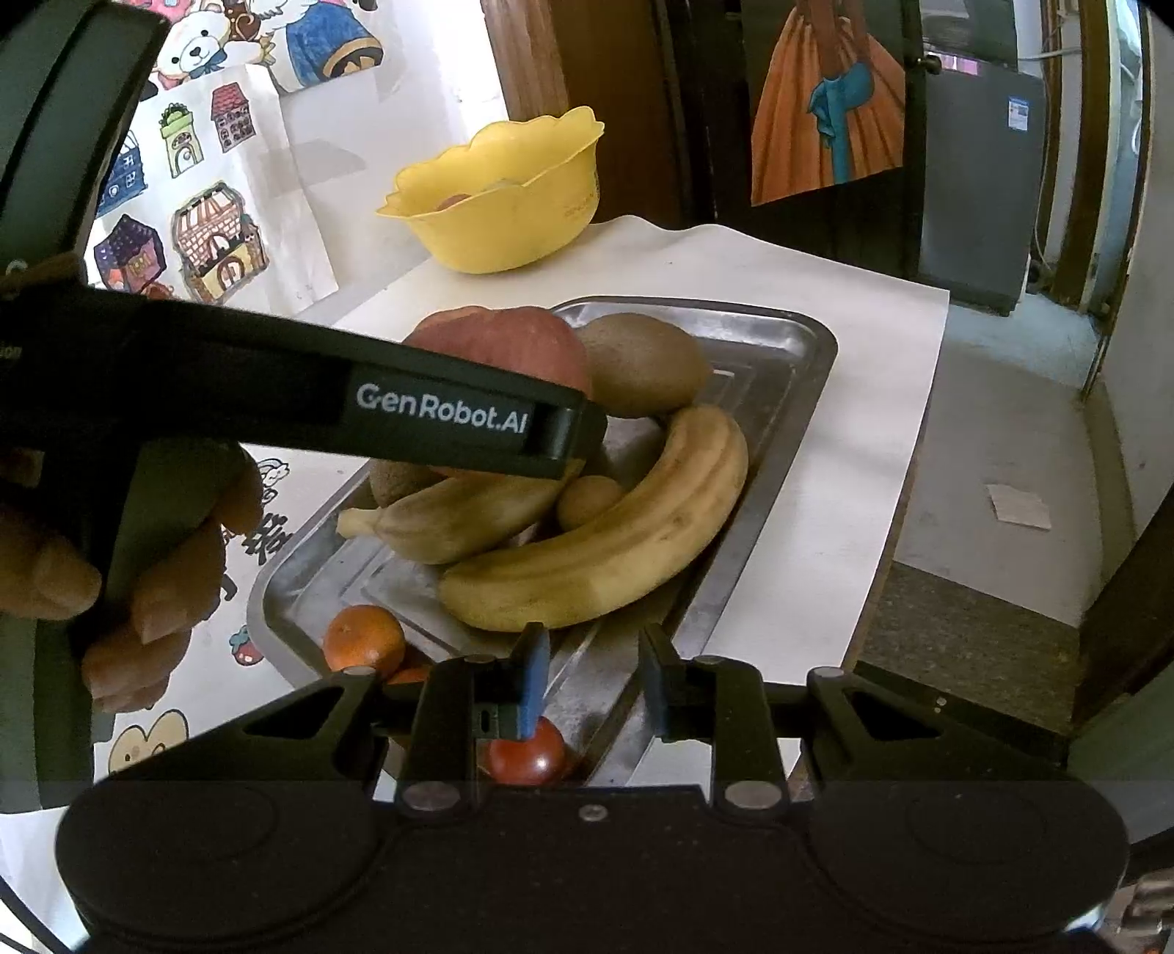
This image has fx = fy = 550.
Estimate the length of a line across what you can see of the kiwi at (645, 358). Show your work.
True size ≈ 4.8 cm
Edge pixels: (633, 312), (660, 416)
Size in the image = √((660 - 633)² + (416 - 312)²) = 107 px
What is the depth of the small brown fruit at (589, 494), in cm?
22.6
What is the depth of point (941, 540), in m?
0.894
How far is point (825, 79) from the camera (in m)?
0.653
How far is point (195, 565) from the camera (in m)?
0.103
